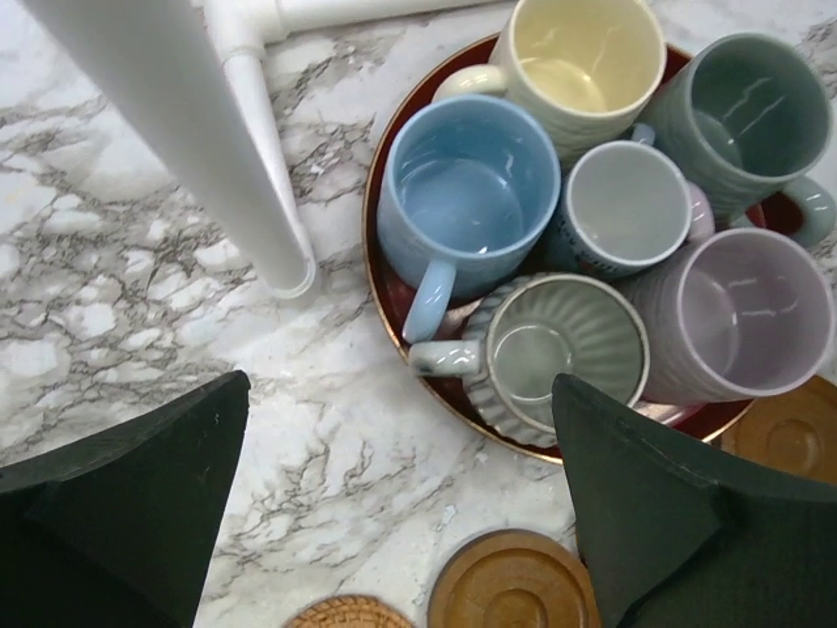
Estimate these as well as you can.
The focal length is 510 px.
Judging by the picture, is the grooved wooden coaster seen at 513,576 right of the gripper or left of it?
right
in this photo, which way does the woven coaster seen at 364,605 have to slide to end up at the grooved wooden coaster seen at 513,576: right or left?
right
